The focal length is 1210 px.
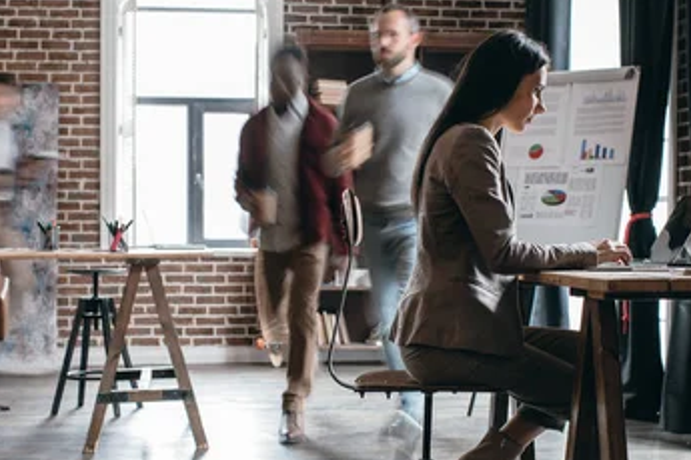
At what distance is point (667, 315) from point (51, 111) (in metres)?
3.86

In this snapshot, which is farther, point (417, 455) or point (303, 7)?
point (303, 7)

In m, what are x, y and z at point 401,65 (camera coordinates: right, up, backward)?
(0.22, 0.66, -4.84)

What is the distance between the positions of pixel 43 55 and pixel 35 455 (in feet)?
11.4

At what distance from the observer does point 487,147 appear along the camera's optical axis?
8.52 feet

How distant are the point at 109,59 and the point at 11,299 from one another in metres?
1.56

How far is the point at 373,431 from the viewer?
502 cm

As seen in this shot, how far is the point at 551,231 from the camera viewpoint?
529 centimetres

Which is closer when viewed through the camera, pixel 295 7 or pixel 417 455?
pixel 417 455

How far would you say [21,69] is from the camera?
7.32 meters

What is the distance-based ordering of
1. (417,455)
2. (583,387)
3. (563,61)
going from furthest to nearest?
1. (563,61)
2. (417,455)
3. (583,387)

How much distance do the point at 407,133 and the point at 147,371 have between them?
144 cm

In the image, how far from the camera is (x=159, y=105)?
24.7 feet

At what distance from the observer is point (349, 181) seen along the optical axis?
486cm

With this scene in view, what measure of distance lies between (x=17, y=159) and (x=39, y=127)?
327mm

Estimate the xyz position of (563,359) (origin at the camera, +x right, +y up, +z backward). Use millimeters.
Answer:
(497, -294, -2738)

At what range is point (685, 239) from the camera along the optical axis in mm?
2863

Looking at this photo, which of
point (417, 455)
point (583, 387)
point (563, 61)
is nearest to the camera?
point (583, 387)

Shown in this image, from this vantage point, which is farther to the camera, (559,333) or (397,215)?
(397,215)

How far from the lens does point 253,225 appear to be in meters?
5.12

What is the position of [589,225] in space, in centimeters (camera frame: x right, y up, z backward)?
(105, 2, -518)

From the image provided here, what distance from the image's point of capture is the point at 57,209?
7.33 metres

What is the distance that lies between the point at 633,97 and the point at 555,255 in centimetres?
273
